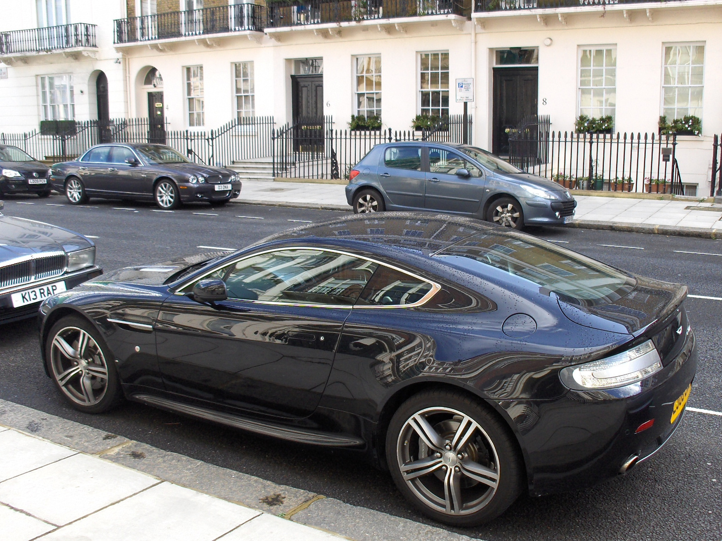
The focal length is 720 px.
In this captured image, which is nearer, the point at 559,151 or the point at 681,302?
the point at 681,302

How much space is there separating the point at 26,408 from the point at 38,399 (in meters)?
0.31

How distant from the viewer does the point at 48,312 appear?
5.11m

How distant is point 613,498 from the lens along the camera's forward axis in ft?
12.5

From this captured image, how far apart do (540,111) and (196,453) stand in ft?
59.8

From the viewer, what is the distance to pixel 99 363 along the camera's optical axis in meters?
4.92

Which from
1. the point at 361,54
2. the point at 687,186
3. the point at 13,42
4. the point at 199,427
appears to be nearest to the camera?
the point at 199,427

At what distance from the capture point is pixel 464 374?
3.46m

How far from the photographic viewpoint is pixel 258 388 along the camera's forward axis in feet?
13.8

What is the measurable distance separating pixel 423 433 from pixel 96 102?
97.6ft

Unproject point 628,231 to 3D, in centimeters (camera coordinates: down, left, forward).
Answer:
(-74, -509, 1365)

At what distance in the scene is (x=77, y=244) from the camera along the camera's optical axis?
23.5 ft

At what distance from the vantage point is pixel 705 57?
18.3 meters

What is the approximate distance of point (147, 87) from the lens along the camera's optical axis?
28.7 metres

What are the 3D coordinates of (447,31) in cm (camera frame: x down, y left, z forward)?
(-713, -258, 2143)

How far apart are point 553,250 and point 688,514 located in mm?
1687

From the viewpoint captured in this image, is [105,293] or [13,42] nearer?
[105,293]

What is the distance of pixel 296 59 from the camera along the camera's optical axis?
81.7 ft

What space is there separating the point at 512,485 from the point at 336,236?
1743 millimetres

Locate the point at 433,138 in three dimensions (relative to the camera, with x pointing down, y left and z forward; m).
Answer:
(-3.99, -2.20, 21.68)

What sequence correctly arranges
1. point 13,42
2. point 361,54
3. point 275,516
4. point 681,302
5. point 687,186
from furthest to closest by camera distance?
1. point 13,42
2. point 361,54
3. point 687,186
4. point 681,302
5. point 275,516

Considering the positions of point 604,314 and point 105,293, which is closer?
point 604,314

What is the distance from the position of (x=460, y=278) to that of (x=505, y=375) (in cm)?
61
